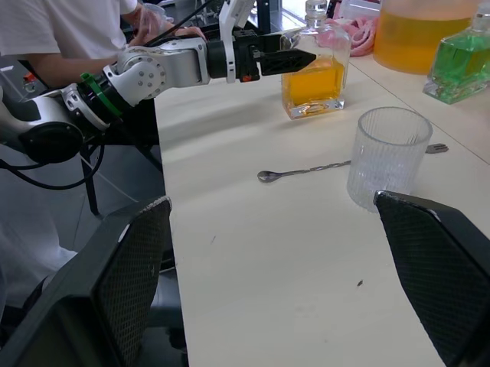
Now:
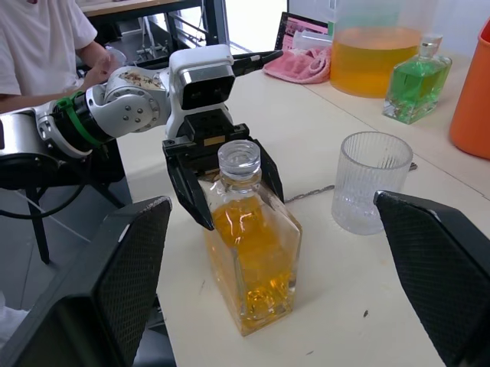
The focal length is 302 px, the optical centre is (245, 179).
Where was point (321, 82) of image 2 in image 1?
[364, 55]
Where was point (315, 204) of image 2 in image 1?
[332, 177]
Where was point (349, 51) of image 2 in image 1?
[395, 22]
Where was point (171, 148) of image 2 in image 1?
moved
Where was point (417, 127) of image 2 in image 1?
[459, 108]
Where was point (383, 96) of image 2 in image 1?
[427, 73]
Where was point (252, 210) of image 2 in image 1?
moved
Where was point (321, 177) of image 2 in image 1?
[343, 151]
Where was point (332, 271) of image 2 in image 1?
[336, 241]
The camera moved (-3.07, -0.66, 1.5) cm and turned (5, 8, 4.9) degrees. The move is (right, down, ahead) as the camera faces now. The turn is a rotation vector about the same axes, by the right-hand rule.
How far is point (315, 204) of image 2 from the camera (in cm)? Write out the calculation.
In image 1: (332, 177)
Lens distortion: small
Corrected for the turn = (332, 177) rotated by (-5, -8, -4.9) degrees = (289, 198)
Disparity in x = 289 - 315 = -26 px
Pixels from centre = 289 - 245 = 44 px
Depth = (focal length * move right - pixels from centre * move ahead) / disparity = (302 * (-3.07) - 44 * 1.5) / (-26) = (-927.14 - 66) / (-26) = -993.14 / (-26) = 38.2 cm
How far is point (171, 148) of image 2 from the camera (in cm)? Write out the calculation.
In image 1: it moved, so can't triangulate
Depth by eye ≈ 24.5 cm
